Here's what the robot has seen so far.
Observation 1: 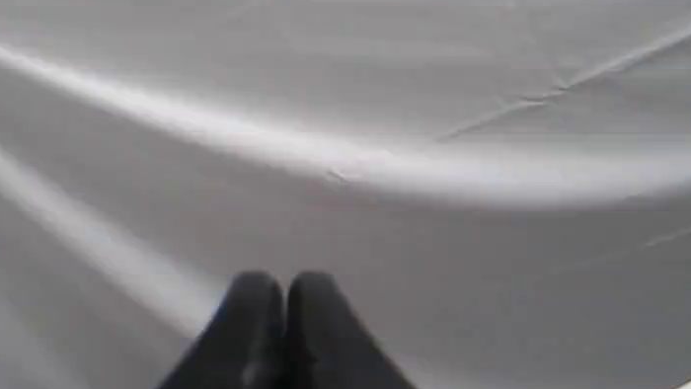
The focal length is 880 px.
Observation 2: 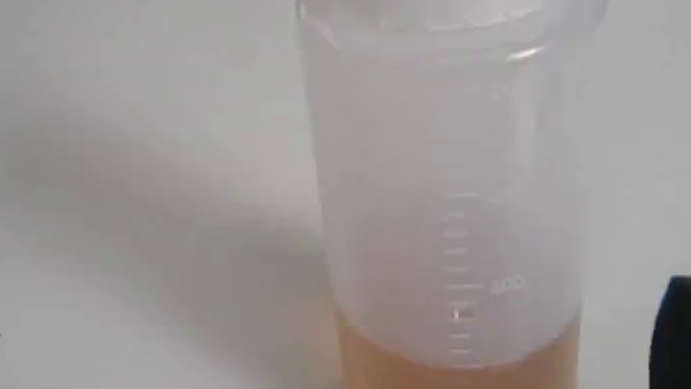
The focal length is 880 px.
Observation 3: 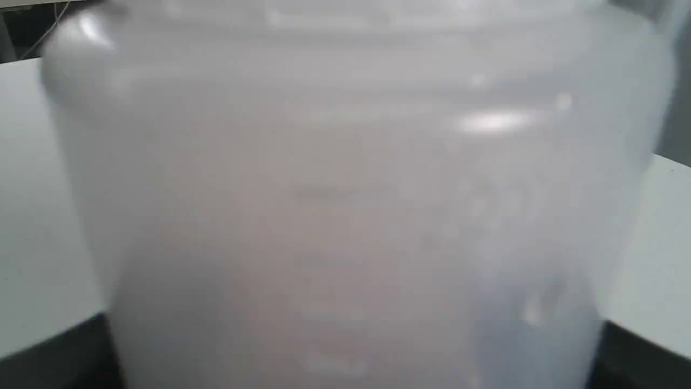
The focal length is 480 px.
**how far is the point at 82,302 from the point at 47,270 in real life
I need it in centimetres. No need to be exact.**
3 centimetres

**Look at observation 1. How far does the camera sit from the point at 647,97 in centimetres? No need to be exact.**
129 centimetres

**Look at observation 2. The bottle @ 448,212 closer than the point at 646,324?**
yes

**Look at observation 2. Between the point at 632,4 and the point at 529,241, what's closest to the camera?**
the point at 529,241

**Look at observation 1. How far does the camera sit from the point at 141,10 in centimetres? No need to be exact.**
132 centimetres

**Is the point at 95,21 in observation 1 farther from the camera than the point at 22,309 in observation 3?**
yes

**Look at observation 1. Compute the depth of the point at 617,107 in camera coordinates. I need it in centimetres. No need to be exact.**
130 centimetres

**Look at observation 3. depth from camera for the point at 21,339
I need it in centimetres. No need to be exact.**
20 centimetres

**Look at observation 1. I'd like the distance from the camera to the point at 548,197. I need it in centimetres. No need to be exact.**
128 centimetres

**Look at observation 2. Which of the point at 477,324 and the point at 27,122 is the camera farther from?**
the point at 27,122

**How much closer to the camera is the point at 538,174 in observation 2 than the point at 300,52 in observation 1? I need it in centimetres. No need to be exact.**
111 centimetres

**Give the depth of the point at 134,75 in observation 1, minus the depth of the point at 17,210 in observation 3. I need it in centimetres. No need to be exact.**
106 centimetres

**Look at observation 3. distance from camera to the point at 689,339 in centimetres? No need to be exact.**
21 centimetres

